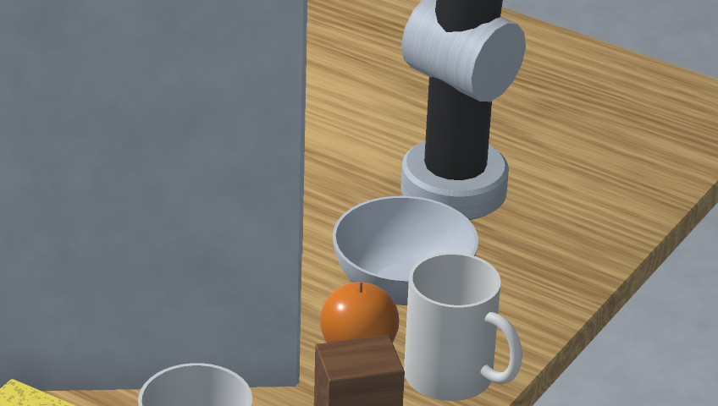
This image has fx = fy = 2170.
From the camera's viewpoint, the closer of the point at column 330, row 404 and the point at column 553, row 117 is the point at column 330, row 404.
Between the bowl at column 398, row 239 and the point at column 98, row 143, the more distant from the lens is the bowl at column 398, row 239.
From the lens, the mug at column 455, row 333 is about 1.80 meters away.
The actual distance between the mug at column 455, row 333 and the point at column 422, row 390 is close to 0.07 meters.
The point at column 553, row 117 and the bowl at column 398, row 239 are 0.29 meters apart.
The z-distance from the camera to the point at column 117, row 28 is 1.64 meters.
The camera sees the point at column 422, row 390 at a depth of 1.85 meters.
The point at column 77, row 377 sits 1.83 meters from the camera.
